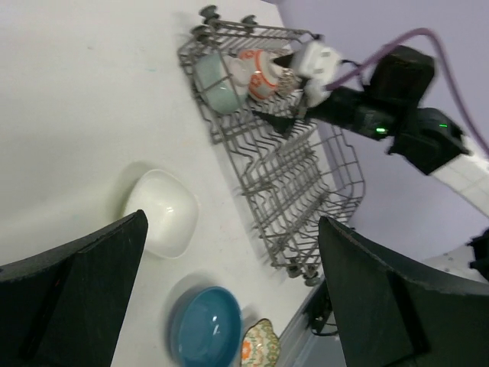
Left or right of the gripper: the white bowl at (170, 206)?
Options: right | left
left
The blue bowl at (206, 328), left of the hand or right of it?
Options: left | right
left
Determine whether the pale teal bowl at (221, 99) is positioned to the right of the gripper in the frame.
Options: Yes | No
No
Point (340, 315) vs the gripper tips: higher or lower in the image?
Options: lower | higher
lower
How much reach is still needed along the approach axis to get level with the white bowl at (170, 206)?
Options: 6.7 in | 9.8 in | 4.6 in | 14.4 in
6.7 in
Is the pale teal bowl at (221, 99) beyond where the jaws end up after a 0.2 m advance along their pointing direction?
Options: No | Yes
Yes
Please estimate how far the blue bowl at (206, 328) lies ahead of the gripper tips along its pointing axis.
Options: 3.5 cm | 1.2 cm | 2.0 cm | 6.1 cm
3.5 cm
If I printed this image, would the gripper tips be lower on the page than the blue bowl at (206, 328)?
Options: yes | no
no
